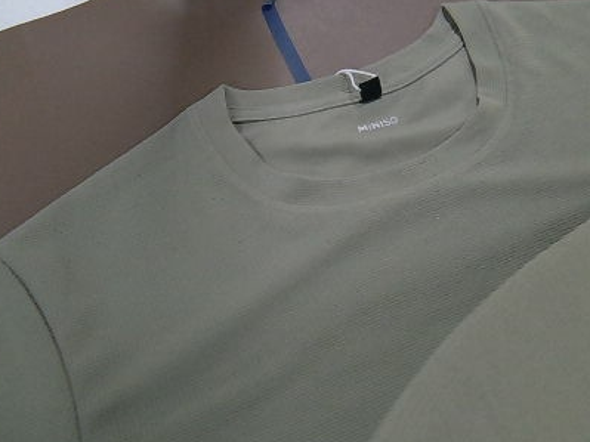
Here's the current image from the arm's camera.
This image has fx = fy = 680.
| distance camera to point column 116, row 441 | 34 centimeters. |
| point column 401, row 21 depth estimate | 46 centimeters. |
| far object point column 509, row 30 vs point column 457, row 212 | Point column 509, row 30. |
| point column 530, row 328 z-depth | 32 centimeters. |
